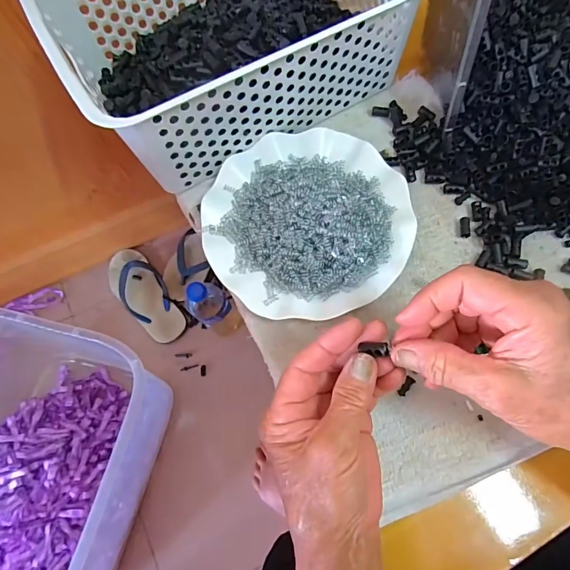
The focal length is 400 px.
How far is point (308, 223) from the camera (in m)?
0.326
